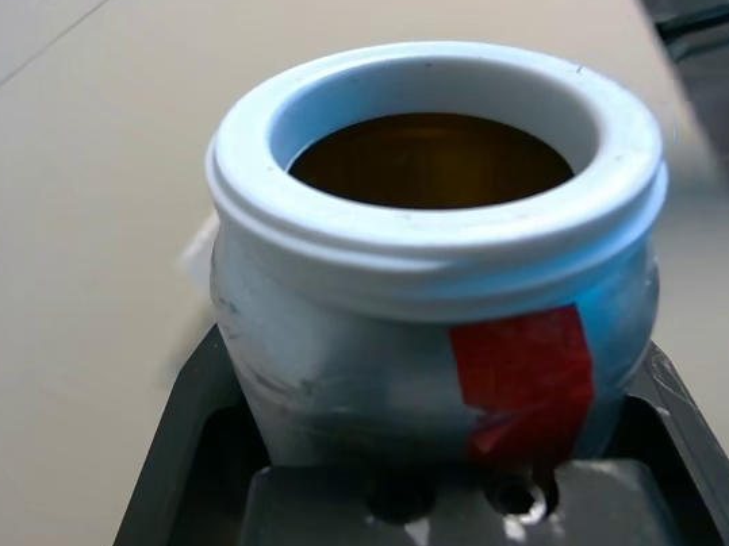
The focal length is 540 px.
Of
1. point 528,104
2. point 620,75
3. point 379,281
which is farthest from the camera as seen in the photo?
point 620,75

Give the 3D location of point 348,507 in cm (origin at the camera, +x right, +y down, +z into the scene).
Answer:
(-0.2, 2.7, 6.2)

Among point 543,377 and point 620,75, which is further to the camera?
point 620,75

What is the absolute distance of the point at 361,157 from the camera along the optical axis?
91 mm

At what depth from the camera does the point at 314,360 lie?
0.213ft

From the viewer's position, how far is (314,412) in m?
0.068

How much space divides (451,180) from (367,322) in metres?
0.042

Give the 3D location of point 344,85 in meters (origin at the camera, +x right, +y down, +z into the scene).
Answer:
(-0.003, -0.030, 0.084)

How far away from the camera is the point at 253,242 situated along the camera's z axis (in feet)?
0.202

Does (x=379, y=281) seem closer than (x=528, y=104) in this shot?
Yes

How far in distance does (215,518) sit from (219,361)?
0.023 meters

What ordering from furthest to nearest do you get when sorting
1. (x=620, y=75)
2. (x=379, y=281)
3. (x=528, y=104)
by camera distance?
(x=620, y=75)
(x=528, y=104)
(x=379, y=281)

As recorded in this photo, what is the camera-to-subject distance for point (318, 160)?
3.46 inches

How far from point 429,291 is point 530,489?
26 mm

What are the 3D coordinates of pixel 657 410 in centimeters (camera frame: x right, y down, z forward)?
(4.3, 2.0, 7.7)

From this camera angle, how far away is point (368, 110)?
3.44 inches

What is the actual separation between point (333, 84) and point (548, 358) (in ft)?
0.170

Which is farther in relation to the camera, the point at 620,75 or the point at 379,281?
the point at 620,75

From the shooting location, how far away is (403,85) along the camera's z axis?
86 mm

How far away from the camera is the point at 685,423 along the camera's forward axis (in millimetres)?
76

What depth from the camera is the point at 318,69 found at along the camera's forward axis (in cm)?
8.4

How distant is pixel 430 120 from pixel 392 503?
0.195 ft
